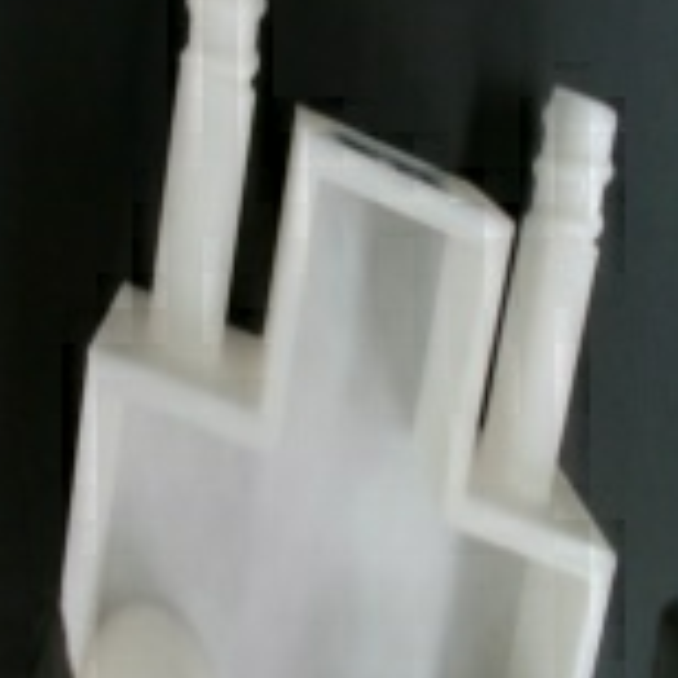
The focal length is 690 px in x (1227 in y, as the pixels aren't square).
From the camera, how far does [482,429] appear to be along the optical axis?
0.155 metres

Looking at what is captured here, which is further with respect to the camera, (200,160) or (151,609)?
(151,609)

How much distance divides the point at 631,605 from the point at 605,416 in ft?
0.094

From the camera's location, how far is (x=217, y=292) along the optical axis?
134 millimetres

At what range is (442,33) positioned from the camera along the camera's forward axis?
0.148 metres

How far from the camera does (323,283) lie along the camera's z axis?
150mm

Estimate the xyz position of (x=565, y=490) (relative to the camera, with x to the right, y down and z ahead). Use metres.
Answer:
(0.048, 0.018, 0.151)

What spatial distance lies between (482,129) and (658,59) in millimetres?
40

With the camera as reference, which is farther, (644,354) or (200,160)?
(644,354)

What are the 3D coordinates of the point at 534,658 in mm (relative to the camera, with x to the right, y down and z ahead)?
(43, 39, 155)

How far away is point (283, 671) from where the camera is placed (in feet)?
0.533

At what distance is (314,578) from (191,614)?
0.093 ft

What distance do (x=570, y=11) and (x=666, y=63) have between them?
0.076 feet

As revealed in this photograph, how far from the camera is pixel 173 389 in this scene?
0.122m

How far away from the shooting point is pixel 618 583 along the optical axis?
6.73 inches

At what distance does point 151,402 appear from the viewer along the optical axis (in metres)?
0.122

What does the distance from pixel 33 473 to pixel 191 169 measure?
0.184 ft

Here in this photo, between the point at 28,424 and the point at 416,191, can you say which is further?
the point at 28,424

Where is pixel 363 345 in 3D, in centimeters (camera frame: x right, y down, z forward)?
(0.5, 0.1, 15.3)

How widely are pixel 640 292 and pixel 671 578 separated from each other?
0.137 feet

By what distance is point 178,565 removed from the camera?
155 millimetres
